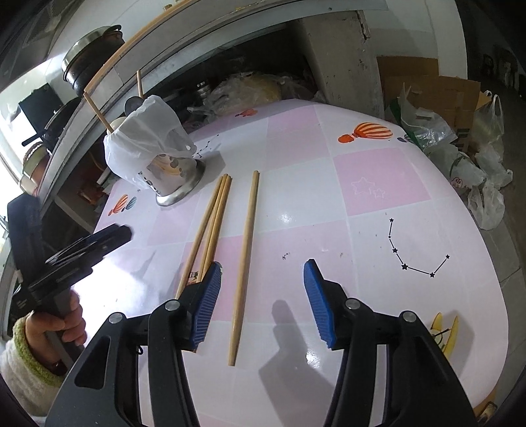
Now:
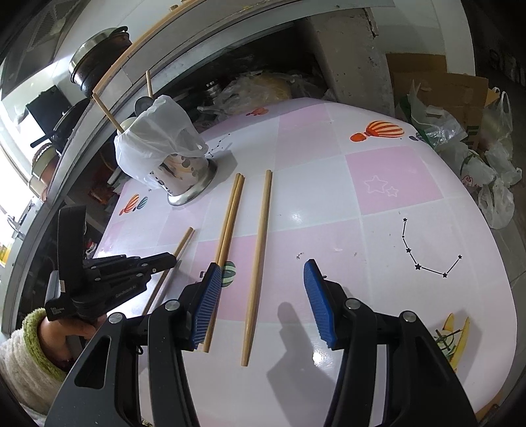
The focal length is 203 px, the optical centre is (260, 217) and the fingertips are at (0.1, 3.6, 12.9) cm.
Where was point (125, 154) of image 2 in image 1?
[114, 154]
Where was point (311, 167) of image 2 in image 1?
[299, 168]
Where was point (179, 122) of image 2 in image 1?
[169, 122]
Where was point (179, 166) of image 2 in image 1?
[167, 166]
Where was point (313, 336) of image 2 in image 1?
[306, 335]
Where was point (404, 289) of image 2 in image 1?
[391, 289]
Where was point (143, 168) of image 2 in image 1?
[132, 168]
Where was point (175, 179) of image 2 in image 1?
[163, 179]
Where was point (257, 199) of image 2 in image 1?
[244, 200]
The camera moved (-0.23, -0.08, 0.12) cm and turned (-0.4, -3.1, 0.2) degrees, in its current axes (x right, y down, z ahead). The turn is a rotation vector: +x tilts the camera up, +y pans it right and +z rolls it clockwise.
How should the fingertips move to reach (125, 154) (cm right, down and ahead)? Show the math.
Match in image 1: (114, 154)
Lens distortion: too large to triangulate
Estimated depth ≈ 24.2 cm
Right of the camera ≈ -20.2 cm
Down from the camera ≈ -9.3 cm
From the fingertips = (right, down, depth) − fingertips = (-20.2, -9.3, 24.2) − (0.1, 3.6, 12.9) = (-20.3, -12.9, 11.3) cm
Is that point where the fingertips would close? no
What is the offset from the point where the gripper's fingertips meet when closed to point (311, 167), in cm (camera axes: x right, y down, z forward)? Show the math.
Match in image 1: (299, 168)
Lens distortion: small
Corrected for the turn = (299, 168) rotated by (0.4, 3.1, -0.2) degrees = (310, 166)
Parallax in x = 310 − 311 = -1 px, too small to triangulate
Estimated depth ≈ 25.1 cm
Right of the camera ≈ 6.6 cm
Down from the camera ≈ -6.5 cm
From the fingertips = (right, down, depth) − fingertips = (6.6, -6.5, 25.1) − (0.1, 3.6, 12.9) = (6.5, -10.1, 12.2) cm
Is that point where the fingertips would close? no
